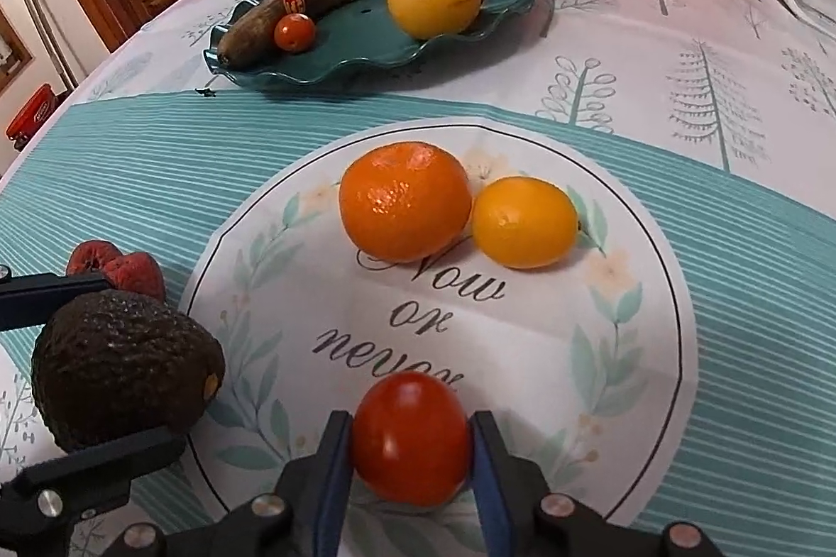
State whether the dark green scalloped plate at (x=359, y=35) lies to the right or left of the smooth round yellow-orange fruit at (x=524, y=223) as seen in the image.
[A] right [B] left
B
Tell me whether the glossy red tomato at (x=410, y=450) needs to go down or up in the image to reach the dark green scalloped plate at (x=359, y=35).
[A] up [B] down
A
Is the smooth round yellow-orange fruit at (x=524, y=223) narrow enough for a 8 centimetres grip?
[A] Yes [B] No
A
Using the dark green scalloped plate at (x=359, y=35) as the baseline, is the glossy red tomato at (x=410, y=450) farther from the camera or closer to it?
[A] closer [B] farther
A
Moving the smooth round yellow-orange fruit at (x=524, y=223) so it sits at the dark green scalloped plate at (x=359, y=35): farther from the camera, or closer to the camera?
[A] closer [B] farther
B
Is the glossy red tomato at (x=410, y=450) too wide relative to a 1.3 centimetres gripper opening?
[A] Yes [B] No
A
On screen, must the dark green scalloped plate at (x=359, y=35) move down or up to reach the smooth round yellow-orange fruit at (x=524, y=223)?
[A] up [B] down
B
